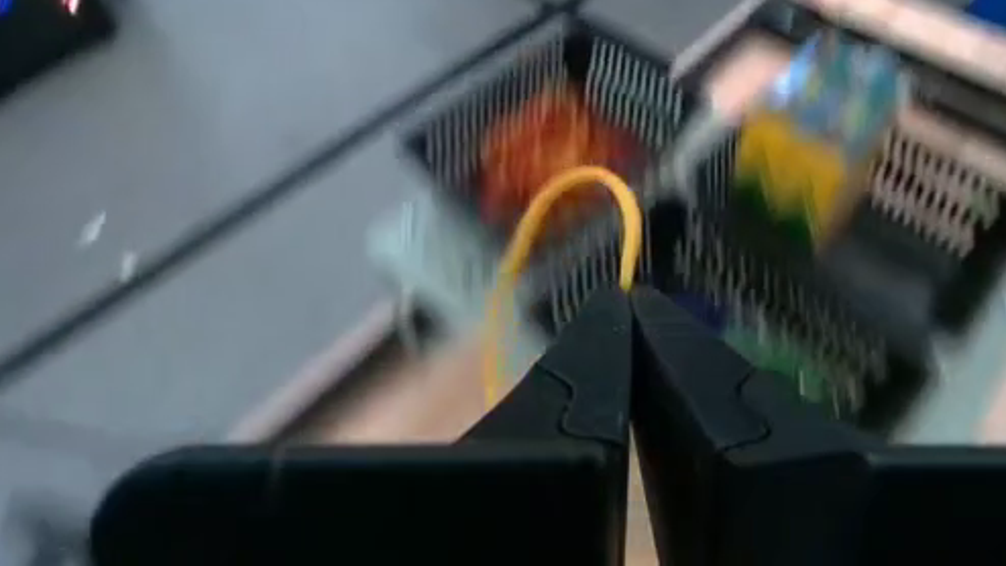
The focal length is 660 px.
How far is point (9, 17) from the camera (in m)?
1.850
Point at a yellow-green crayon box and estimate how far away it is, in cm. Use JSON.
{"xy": [817, 125], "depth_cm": 31.3}
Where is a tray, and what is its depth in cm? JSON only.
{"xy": [772, 290], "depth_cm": 33.9}
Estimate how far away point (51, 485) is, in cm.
124.7
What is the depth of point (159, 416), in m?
1.328
